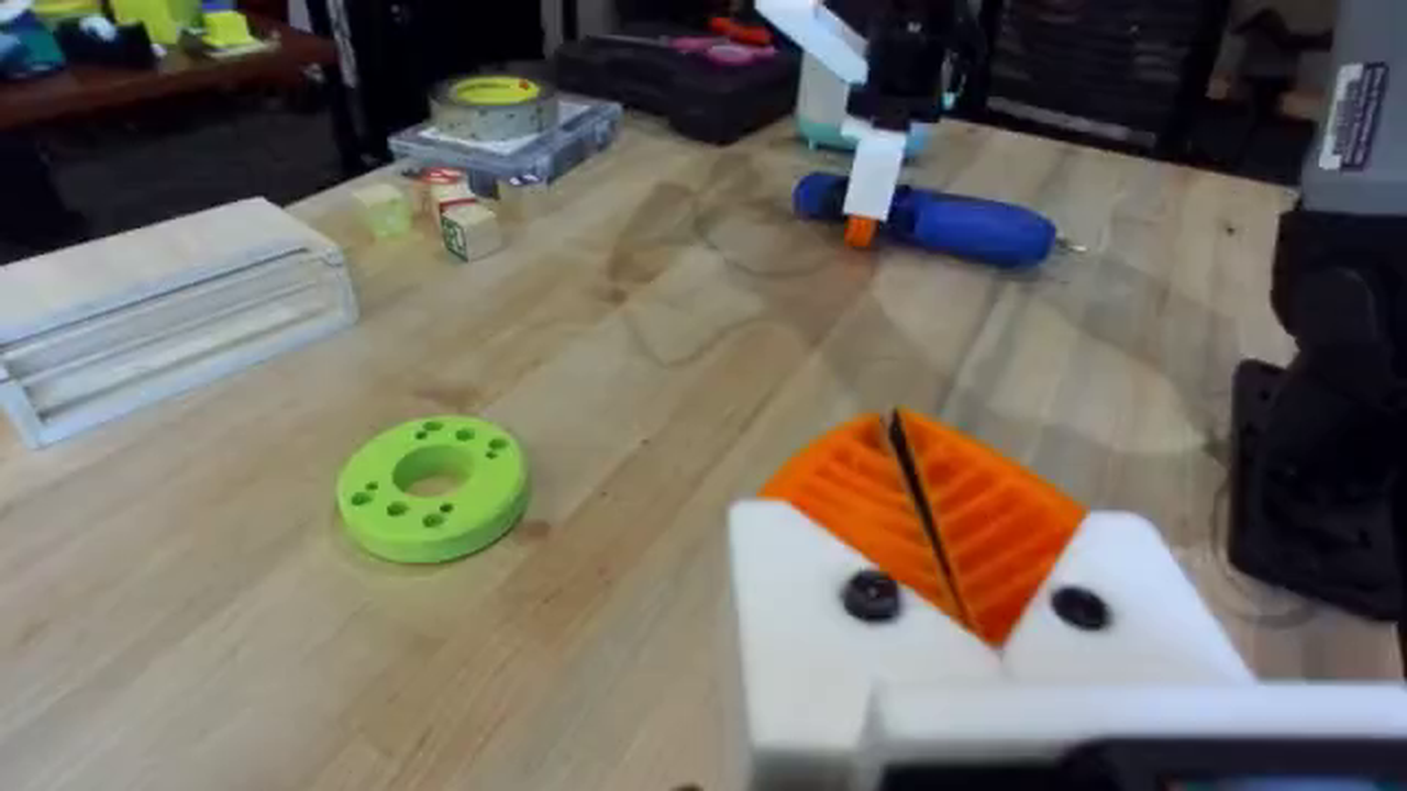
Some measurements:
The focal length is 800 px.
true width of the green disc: 8.5 cm.
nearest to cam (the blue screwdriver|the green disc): The green disc.
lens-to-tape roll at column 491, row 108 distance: 68.7 cm.
